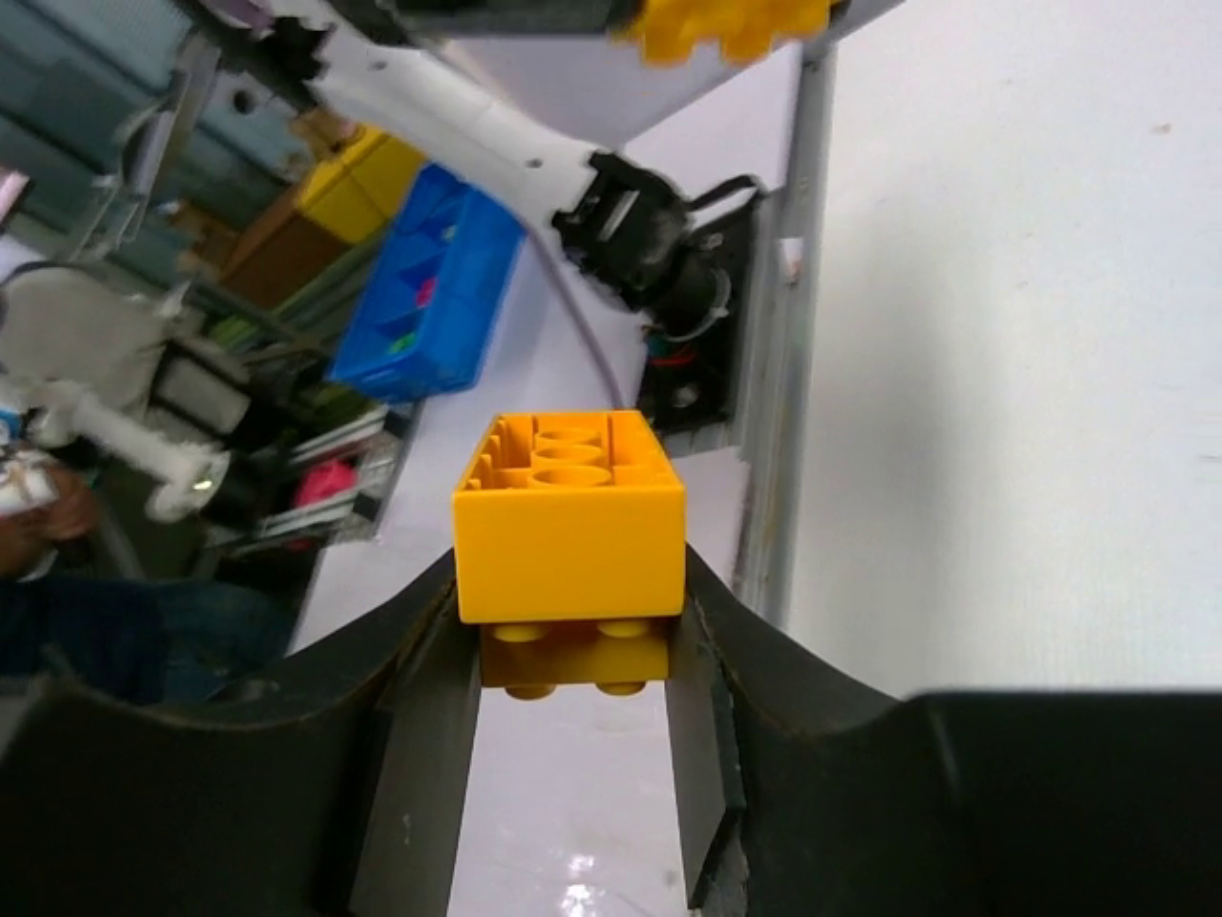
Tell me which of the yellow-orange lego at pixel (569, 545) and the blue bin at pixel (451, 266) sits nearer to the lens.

The yellow-orange lego.

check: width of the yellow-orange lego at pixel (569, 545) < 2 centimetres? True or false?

False.

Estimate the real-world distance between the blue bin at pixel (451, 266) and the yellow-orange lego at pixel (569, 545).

79.2 centimetres.

